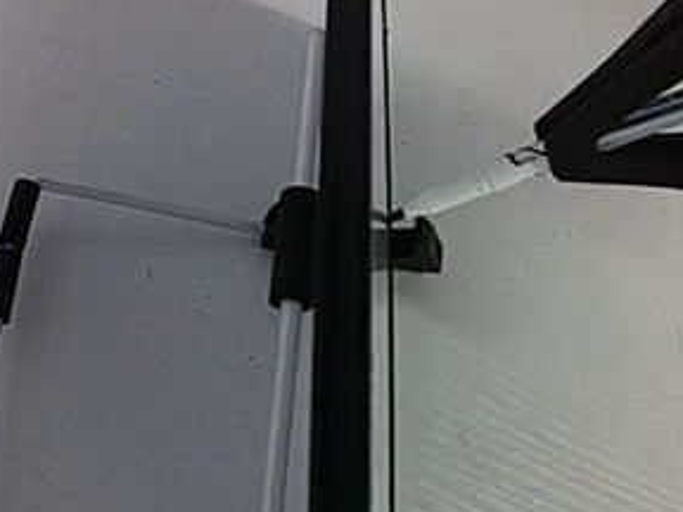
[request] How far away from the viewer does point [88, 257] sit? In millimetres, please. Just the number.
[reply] 305
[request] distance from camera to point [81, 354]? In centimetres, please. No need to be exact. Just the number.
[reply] 29
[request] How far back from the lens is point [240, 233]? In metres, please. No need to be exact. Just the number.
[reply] 0.33
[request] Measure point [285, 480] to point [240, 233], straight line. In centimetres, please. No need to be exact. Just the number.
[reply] 10
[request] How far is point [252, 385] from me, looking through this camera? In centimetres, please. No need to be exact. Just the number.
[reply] 30
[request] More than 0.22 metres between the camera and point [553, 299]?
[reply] yes
